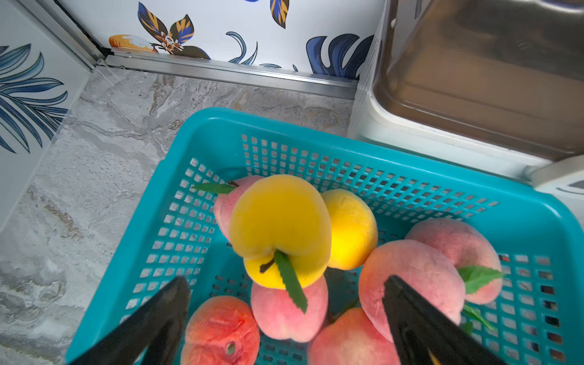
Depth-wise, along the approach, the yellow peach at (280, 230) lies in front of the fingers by 0.039 m.
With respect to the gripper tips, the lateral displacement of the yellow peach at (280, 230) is 0.005 m to the left.
